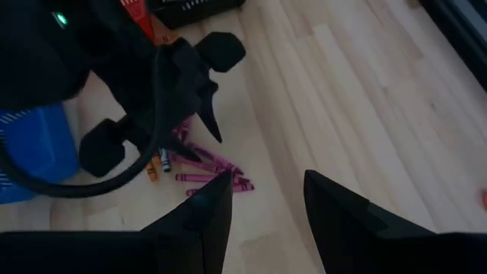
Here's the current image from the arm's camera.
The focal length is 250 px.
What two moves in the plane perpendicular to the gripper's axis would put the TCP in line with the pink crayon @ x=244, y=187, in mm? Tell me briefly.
Move 13mm left and 103mm down.

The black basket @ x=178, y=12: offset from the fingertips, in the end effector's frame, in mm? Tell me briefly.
It's 110mm left, 100mm up and 302mm forward.

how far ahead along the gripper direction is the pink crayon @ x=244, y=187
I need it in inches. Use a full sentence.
Along the tool axis, the pink crayon @ x=244, y=187 sits beyond the tool tip by 6.3in.

